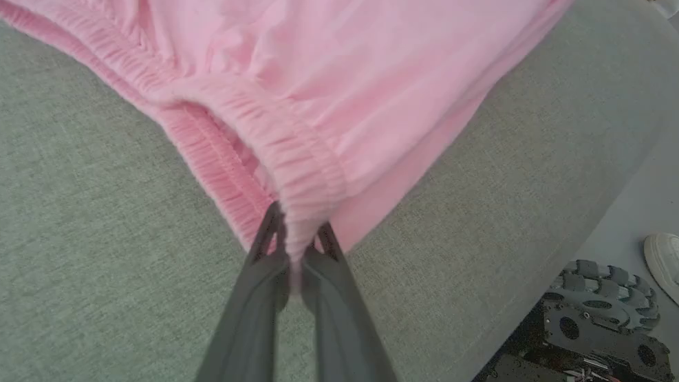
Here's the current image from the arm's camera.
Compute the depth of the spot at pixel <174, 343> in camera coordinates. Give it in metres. 0.125
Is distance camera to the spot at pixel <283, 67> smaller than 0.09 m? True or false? False
